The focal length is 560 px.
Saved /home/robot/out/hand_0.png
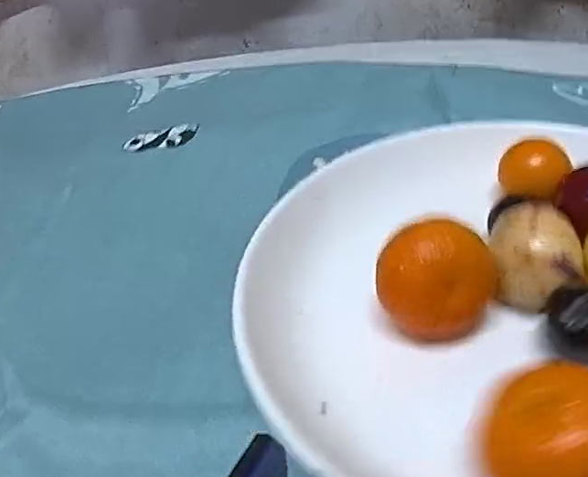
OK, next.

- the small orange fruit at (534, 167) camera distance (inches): 10
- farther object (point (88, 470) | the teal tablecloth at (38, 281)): teal tablecloth at (38, 281)
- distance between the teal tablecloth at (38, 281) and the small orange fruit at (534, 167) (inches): 10
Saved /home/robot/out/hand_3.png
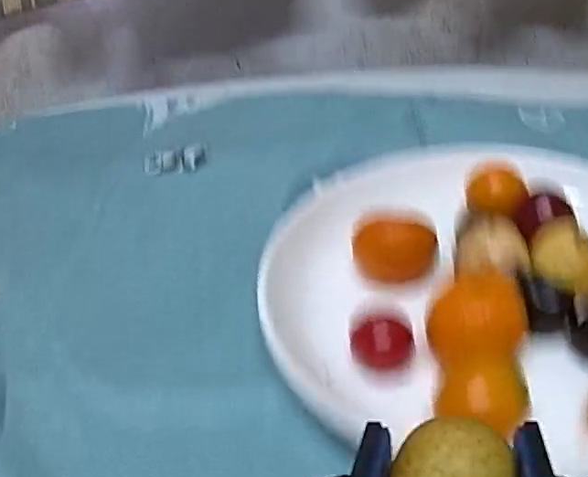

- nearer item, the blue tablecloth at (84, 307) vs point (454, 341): point (454, 341)
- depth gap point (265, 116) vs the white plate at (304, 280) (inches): 8
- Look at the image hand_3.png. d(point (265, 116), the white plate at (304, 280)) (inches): 10
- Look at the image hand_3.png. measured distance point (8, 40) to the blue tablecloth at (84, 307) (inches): 37
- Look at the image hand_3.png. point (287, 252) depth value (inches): 12
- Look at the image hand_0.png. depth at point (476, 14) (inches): 36
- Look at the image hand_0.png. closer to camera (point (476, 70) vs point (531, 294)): point (531, 294)
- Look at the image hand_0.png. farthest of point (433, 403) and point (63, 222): point (63, 222)
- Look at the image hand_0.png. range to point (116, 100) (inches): 19
